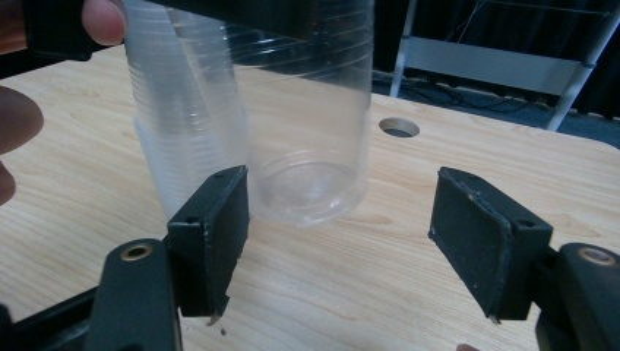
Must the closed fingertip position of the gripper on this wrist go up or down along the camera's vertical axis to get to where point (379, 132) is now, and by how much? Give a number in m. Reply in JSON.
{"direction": "up", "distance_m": 0.058}

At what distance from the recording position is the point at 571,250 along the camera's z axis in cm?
6.3

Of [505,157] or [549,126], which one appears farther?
[549,126]

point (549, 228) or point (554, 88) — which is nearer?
point (549, 228)

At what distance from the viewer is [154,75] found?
0.546ft

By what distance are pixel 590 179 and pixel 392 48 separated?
6.325 feet

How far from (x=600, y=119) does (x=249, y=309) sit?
2335 mm

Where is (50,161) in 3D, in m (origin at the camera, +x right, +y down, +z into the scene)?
(-0.256, -0.013, 0.312)

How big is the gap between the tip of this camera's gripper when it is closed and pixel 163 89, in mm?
118

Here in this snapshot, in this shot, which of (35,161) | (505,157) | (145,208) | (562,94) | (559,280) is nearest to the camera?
(559,280)

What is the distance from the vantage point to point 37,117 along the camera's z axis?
0.123 metres

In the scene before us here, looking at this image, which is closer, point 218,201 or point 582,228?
point 218,201

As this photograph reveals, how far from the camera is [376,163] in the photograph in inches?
13.11

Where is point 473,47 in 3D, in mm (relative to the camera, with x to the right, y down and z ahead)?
(741, -578, 1431)

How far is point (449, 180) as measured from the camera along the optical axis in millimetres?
91

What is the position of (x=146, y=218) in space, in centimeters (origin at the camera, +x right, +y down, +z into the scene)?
(-13.2, 3.6, 25.8)

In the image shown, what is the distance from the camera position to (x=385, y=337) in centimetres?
19.1

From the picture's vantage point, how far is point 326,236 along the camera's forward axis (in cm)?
25.2

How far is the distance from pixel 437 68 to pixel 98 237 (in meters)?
1.642

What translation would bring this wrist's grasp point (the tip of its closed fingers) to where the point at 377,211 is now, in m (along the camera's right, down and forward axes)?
(0.051, 0.025, 0.164)

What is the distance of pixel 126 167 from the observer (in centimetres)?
30.9

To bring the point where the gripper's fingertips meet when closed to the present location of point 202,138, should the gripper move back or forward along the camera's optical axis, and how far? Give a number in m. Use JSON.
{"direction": "forward", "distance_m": 0.077}

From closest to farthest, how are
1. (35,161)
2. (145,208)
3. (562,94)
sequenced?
(145,208)
(35,161)
(562,94)

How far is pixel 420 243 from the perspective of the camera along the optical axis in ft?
0.819

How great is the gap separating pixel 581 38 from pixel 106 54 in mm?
2102

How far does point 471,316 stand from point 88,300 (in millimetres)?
215

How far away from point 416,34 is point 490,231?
1.750m
